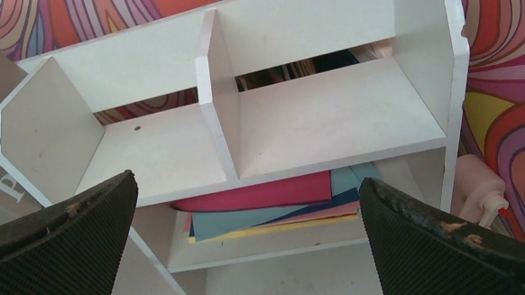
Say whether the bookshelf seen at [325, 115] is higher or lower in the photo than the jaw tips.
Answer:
higher
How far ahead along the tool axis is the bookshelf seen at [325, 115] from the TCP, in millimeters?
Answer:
172 millimeters
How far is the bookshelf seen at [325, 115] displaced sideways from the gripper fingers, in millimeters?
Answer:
75 millimeters right
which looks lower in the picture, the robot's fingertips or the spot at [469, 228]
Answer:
the spot at [469, 228]
